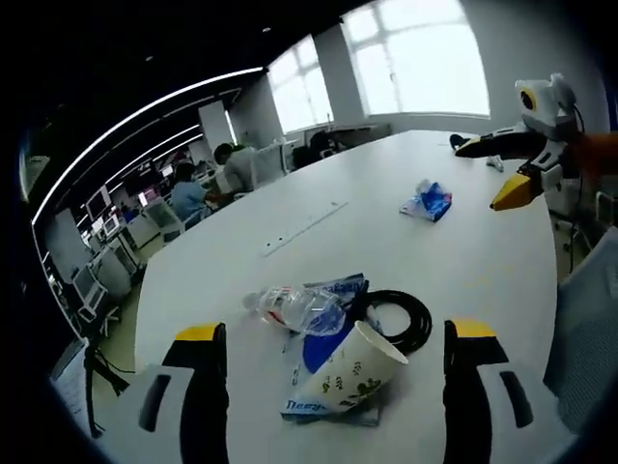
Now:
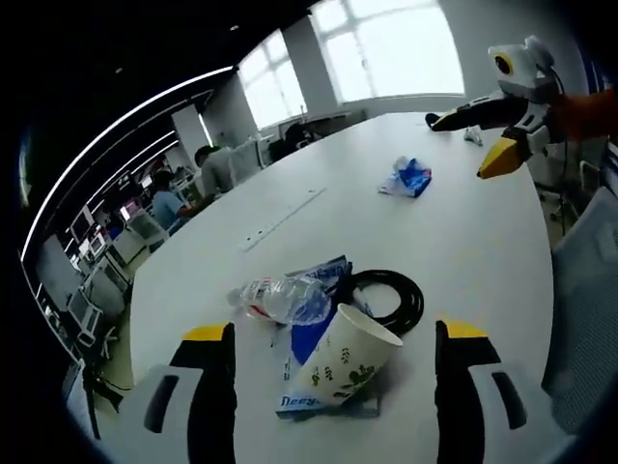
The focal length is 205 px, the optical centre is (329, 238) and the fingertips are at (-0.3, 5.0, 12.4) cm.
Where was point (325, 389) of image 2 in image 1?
[334, 397]
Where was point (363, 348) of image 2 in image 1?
[374, 363]
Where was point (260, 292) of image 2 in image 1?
[279, 300]
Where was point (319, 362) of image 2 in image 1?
[331, 371]
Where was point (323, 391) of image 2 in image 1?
[331, 399]
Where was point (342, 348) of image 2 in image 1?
[355, 361]
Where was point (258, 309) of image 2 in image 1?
[275, 316]
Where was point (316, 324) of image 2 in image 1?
[329, 336]
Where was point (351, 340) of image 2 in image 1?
[364, 355]
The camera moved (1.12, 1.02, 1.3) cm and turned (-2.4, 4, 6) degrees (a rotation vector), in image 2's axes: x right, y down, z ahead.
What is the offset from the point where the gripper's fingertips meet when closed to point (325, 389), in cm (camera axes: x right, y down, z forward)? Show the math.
Match in image 1: (334, 397)
Lens distortion: too large to triangulate
Depth by eye ≈ 13.5 cm
Right of the camera ≈ -0.3 cm
Down from the camera ≈ 12.3 cm
Offset = (right, down, depth) - fingertips = (-0.3, 12.3, 13.5) - (-0.3, 5.0, 12.4) = (0.0, 7.3, 1.1) cm
Between the fingers? no
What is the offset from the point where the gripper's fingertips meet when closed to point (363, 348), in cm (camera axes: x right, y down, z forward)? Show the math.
Match in image 1: (374, 363)
Lens distortion: too large to triangulate
Depth by eye ≈ 13.2 cm
Right of the camera ≈ 2.5 cm
Down from the camera ≈ 7.9 cm
Offset = (right, down, depth) - fingertips = (2.5, 7.9, 13.2) - (-0.3, 5.0, 12.4) = (2.8, 2.9, 0.8) cm
Between the fingers? no
